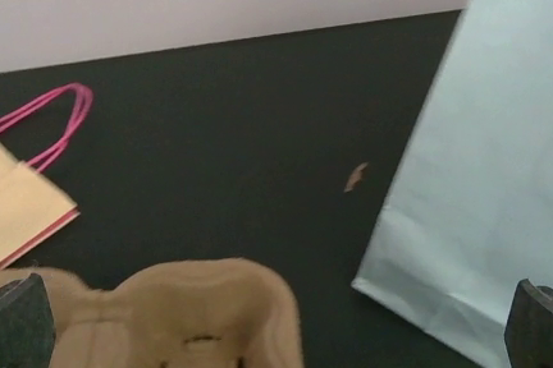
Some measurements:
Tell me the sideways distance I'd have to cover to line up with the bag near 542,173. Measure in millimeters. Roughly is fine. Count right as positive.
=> 115
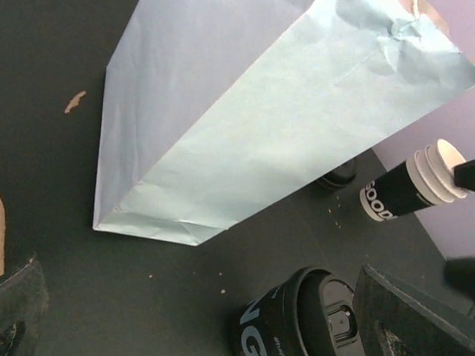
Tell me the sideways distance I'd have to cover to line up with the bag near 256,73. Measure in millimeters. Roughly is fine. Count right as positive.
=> 26
